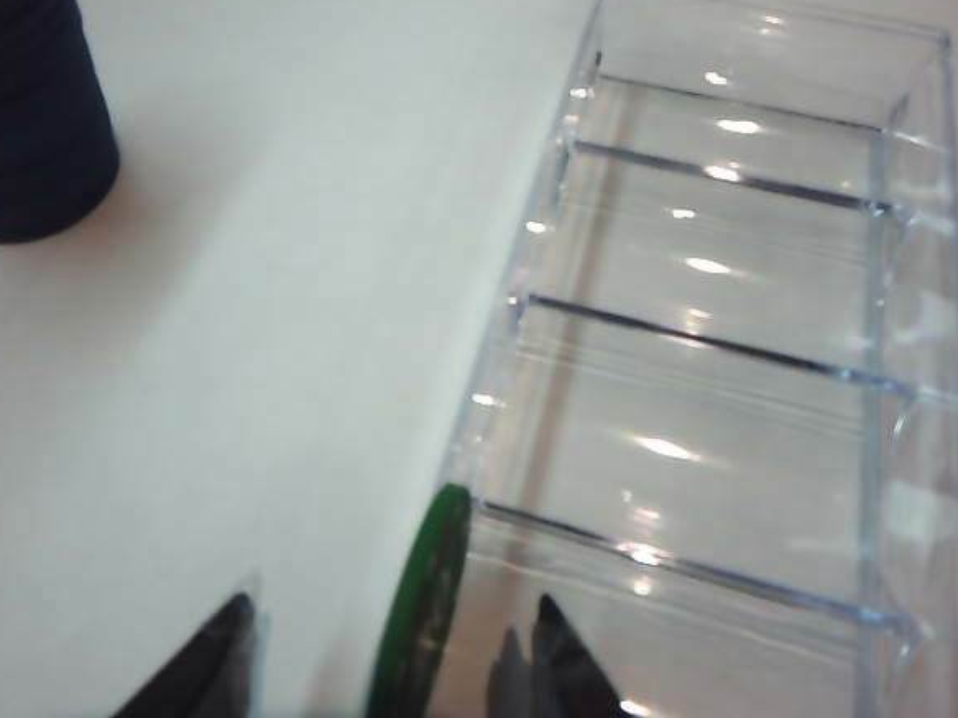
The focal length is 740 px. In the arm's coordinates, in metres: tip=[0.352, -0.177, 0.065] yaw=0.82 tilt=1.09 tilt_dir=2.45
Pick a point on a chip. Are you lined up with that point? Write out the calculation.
Chip: at (423, 593)
Where the gripper would land if it went straight down: (391, 624)
Gap right in the picture ~ 0.005 m
Gap up in the picture ~ 0.002 m
Picture right, in the arm's axes = (cos(yaw), sin(yaw)) = (cos(0.82), sin(0.82)) = (0.682, 0.731)
Picture up, in the arm's axes = (-sin(yaw), cos(yaw)) = (-0.731, 0.682)
Move = gap right * picture right + gap up * picture up = 0.005 * (0.682, 0.731) + 0.002 * (-0.731, 0.682) = (0.002, 0.005) m
New position = tip + move = (0.352, -0.177) + (0.002, 0.005) = (0.354, -0.172) m
Distance to move = sqrt(0.002**2 + 0.005**2) = 0.005 m
Lined up (within 0.02 m)? 0.005 < 0.02, so yes
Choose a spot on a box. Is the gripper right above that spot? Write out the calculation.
Box: at (713, 390)
Where the gripper would land if it went straight down: (391, 624)
Gap right in the picture ~ 0.053 m
Gap up in the picture ~ 0.050 m
Picture right, in the arm's axes = (cos(yaw), sin(yaw)) = (cos(0.82), sin(0.82)) = (0.682, 0.731)
Picture up, in the arm's axes = (-sin(yaw), cos(yaw)) = (-0.731, 0.682)
Move = gap right * picture right + gap up * picture up = 0.053 * (0.682, 0.731) + 0.050 * (-0.731, 0.682) = (0.000, 0.073) m
New position = tip + move = (0.352, -0.177) + (0.000, 0.073) = (0.352, -0.104) m
Distance to move = sqrt(0.000**2 + 0.073**2) = 0.073 m
Lined up (within 0.02 m)? 0.073 >= 0.02, so no
